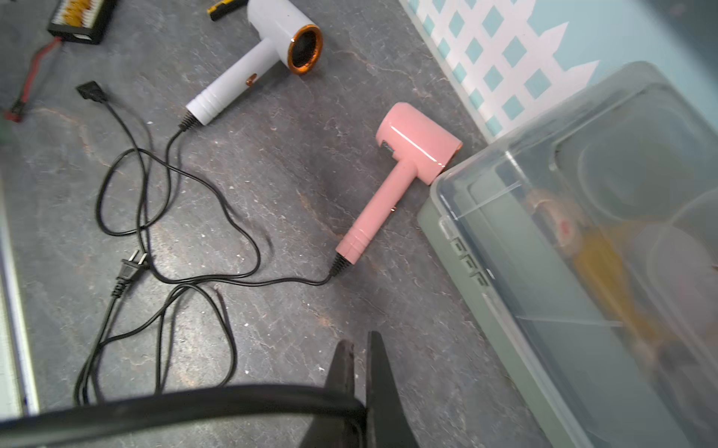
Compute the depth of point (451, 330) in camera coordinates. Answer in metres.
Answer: Roughly 0.357 m.
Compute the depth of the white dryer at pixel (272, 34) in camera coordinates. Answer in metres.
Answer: Roughly 0.389 m.
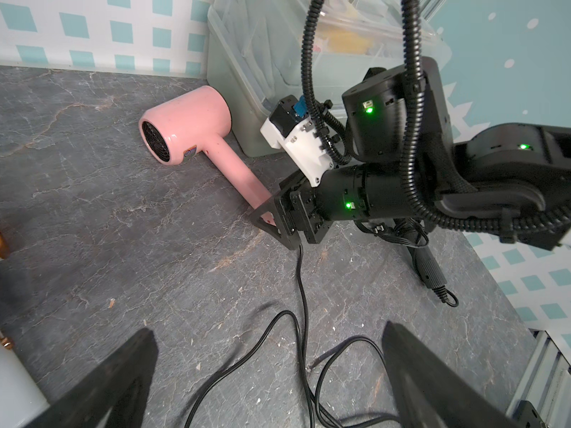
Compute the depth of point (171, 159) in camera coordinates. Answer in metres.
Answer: Roughly 0.301 m.
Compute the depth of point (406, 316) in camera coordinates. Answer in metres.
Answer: Roughly 0.421 m.
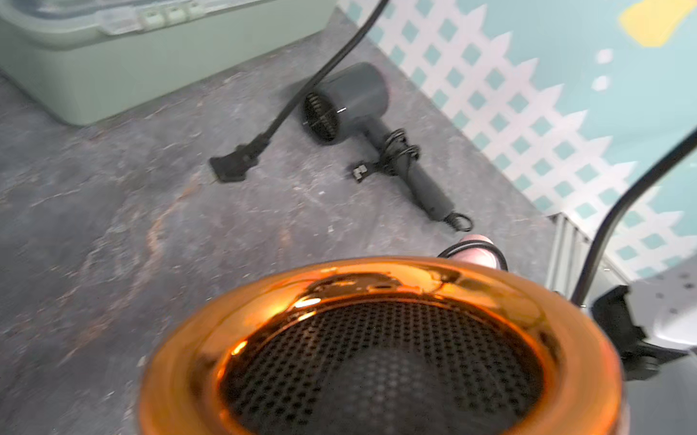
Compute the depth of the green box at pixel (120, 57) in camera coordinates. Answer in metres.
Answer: Roughly 0.293 m.
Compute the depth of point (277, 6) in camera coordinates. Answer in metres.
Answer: Roughly 0.406 m.
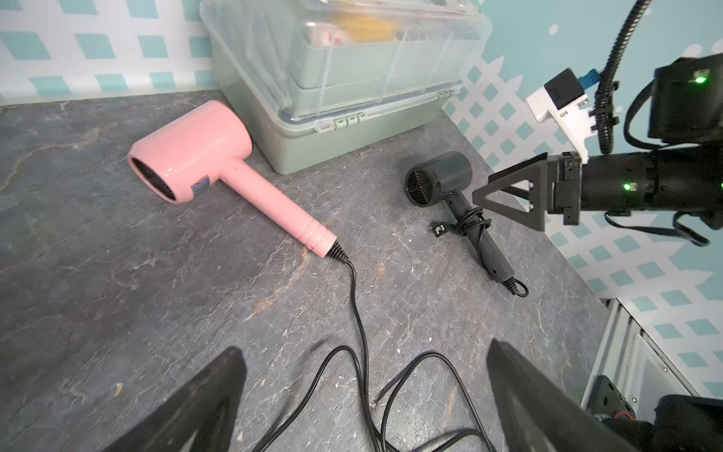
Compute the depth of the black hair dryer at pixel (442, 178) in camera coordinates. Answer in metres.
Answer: Roughly 0.417 m.
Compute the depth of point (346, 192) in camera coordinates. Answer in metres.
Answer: Roughly 0.415 m.
